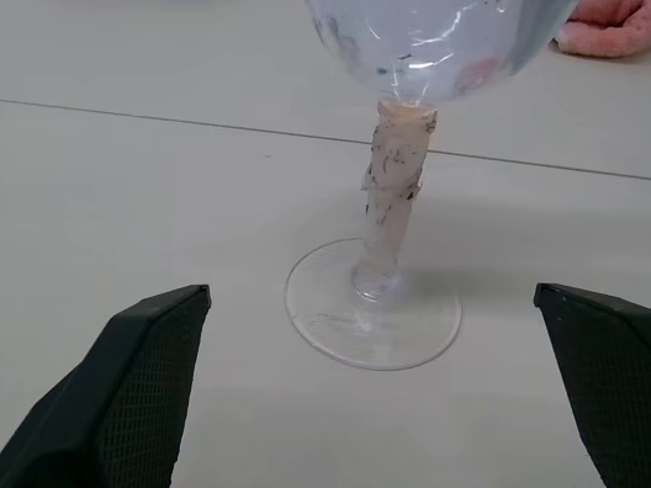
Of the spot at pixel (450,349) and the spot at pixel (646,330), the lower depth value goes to the spot at pixel (646,330).
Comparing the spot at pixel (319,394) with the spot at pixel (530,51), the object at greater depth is the spot at pixel (319,394).
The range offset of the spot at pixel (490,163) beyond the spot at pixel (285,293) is 3.9 in.
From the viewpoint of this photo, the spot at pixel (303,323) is 7.6 in away.
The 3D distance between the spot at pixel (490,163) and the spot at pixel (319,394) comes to 7.9 in.
